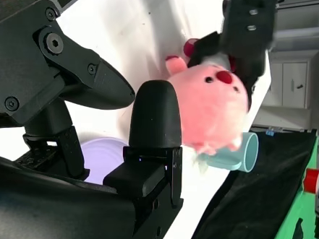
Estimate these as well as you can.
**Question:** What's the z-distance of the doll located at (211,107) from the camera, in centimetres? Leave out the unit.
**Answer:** 34.9

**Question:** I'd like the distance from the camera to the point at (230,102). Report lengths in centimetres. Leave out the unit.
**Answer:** 34.7

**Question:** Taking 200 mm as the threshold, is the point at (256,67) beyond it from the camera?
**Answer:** yes

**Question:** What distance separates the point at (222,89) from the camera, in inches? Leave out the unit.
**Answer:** 13.6

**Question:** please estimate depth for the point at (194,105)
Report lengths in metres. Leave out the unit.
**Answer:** 0.355

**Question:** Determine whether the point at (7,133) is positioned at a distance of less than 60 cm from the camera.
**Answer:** yes

